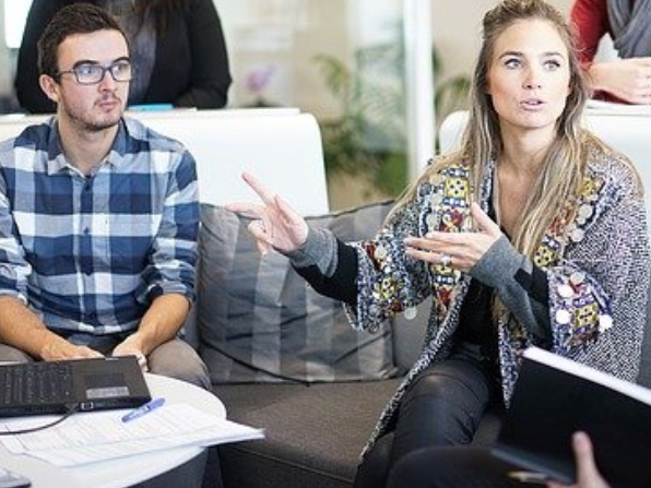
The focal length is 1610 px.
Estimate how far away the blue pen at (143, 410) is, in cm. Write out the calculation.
Edge pixels: (122, 421), (165, 399)
Physical size across the line of sight ~ 7.1 cm
Size in the image = sqrt((165 - 122)**2 + (421 - 399)**2) = 48 px
Distance = focal length * physical size / size in the image = 1610 * 7.1 / 48 = 238.1 cm
